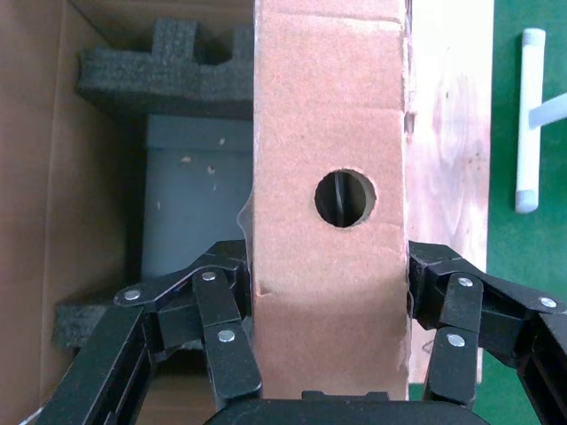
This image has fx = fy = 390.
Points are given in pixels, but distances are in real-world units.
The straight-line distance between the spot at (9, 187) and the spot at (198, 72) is 20 cm.
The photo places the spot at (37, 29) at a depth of 36 cm.
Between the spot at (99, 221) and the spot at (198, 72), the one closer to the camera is the spot at (198, 72).
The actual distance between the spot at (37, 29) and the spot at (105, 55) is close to 6 cm.
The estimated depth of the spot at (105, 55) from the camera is 40 cm.
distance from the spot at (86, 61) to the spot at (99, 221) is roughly 18 cm
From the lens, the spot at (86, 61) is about 40 cm away.
